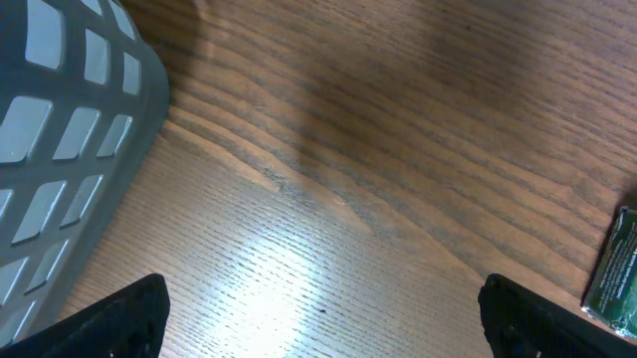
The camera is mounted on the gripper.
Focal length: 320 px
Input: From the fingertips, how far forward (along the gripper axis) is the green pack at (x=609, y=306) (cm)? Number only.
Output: 5.4
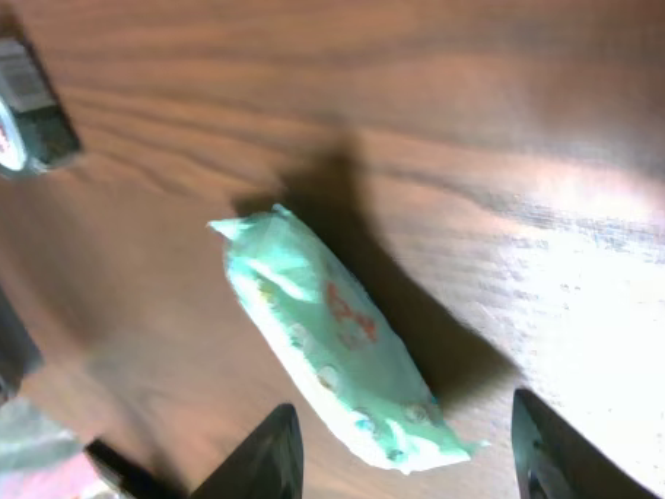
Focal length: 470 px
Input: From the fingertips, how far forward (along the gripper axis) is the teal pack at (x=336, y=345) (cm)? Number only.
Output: 5.5
